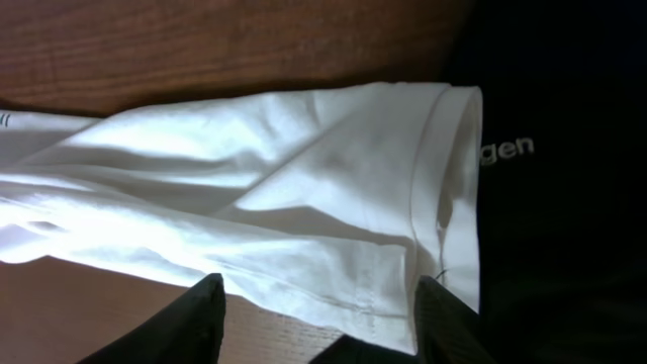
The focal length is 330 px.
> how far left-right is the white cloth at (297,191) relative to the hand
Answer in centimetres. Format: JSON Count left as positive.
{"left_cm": 1}
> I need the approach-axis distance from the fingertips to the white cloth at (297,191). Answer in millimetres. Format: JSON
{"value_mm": 69}
